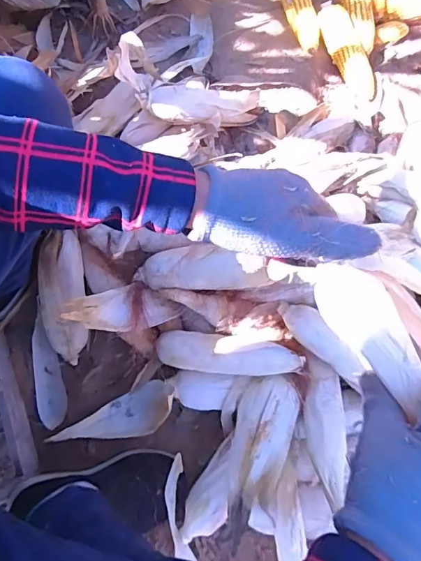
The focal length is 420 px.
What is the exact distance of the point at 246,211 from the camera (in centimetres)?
26.9

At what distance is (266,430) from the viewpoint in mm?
615

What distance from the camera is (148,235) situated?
605 mm

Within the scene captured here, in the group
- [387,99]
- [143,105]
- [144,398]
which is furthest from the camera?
[387,99]

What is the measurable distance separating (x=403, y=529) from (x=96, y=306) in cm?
39.4

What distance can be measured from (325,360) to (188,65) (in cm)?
51.7

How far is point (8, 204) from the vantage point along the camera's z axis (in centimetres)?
24.0

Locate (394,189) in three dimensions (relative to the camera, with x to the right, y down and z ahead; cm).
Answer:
(26.8, -14.5, 65.7)

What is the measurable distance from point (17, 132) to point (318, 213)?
19.9 centimetres

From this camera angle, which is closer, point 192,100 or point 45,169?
point 45,169

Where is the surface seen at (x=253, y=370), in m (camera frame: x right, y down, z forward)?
(0.050, 0.109, 0.632)

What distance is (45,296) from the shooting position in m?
0.59

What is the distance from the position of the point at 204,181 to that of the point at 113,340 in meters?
0.46

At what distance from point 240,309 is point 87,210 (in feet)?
1.33

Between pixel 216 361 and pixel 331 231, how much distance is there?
0.39 metres

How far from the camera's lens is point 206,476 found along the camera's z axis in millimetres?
646

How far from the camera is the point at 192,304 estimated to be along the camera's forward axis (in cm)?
61.7

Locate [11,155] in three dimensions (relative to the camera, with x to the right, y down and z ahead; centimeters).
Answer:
(-12.1, -7.5, 22.7)

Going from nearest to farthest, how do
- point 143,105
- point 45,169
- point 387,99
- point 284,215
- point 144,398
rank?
point 45,169
point 284,215
point 143,105
point 144,398
point 387,99

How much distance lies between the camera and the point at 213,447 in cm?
66.6

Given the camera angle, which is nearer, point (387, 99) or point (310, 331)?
point (310, 331)

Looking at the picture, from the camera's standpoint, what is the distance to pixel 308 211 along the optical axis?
0.28m

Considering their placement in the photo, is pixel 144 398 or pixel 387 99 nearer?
pixel 144 398
